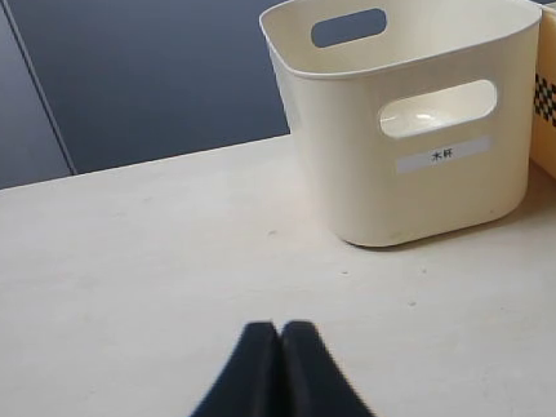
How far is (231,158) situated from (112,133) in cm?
45.1

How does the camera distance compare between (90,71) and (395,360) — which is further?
(90,71)

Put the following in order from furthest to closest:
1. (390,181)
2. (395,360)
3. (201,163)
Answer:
(201,163) → (390,181) → (395,360)

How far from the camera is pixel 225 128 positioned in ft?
3.58

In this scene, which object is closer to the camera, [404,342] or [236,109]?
[404,342]

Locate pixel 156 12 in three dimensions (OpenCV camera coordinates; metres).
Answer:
(-0.191, -0.308, 0.996)

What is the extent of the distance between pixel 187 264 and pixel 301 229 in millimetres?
102

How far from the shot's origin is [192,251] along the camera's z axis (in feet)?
1.81

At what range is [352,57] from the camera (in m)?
0.66

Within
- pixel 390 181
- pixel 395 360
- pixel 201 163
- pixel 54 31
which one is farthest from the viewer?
pixel 54 31

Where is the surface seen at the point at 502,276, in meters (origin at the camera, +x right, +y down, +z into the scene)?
(0.157, 0.048, 0.449)

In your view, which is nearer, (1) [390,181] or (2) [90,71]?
(1) [390,181]

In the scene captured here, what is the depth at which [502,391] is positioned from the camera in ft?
1.19

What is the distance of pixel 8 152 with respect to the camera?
1076 mm

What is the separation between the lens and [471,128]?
18.07 inches

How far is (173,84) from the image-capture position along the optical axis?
3.446 feet

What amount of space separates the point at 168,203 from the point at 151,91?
1.524ft

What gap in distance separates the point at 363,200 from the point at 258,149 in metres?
0.26

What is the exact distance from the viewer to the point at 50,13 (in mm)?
987

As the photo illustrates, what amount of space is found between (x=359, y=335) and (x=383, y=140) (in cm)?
13.7

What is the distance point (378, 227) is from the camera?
48.9 centimetres

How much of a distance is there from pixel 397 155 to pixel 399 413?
18.2cm

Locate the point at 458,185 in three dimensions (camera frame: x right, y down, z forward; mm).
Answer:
(135, -17, 478)
